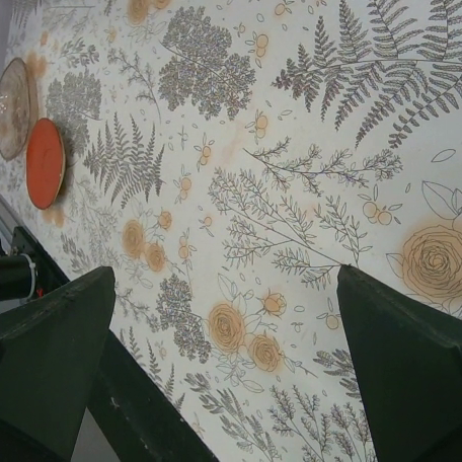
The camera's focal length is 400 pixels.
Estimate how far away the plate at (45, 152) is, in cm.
51.7
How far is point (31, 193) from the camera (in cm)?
54.9
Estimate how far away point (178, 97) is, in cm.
35.9
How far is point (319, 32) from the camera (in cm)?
26.1
